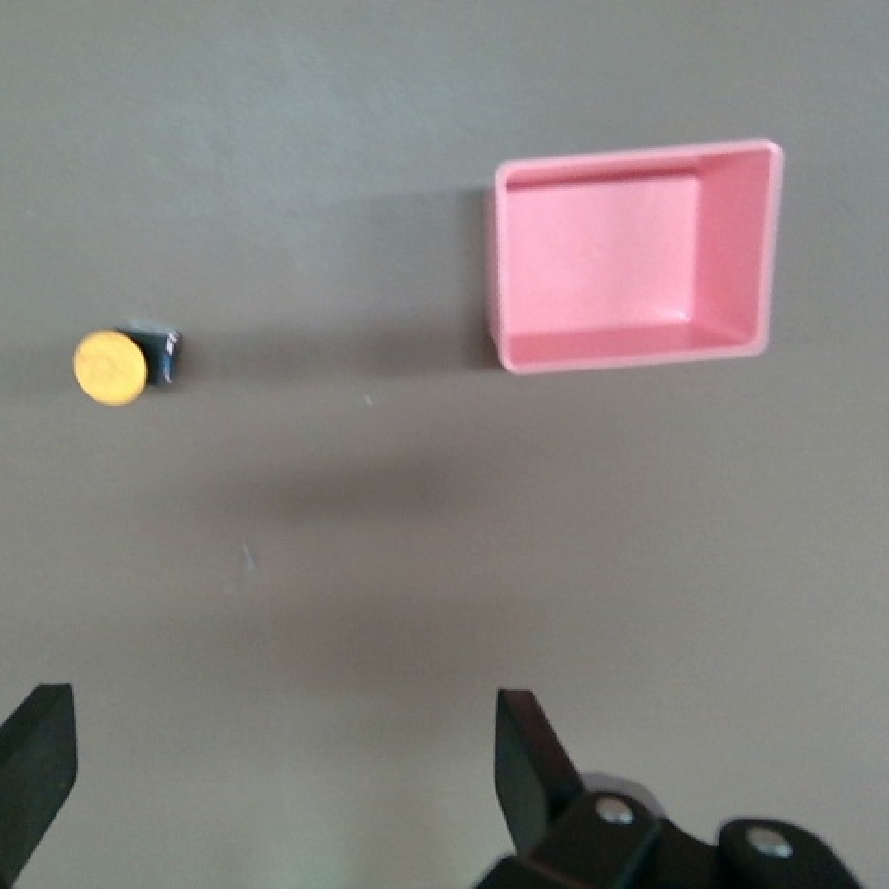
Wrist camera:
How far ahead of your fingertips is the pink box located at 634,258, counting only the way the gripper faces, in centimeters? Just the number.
29.3
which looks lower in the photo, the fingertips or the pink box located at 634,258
the fingertips
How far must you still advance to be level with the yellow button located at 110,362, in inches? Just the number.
9.0
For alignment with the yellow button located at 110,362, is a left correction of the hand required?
yes
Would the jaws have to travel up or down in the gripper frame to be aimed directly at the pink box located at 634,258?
up
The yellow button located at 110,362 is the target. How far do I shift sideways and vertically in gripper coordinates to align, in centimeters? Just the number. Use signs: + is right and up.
-10.9, 7.9
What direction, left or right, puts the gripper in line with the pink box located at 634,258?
right
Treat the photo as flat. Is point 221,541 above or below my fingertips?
above
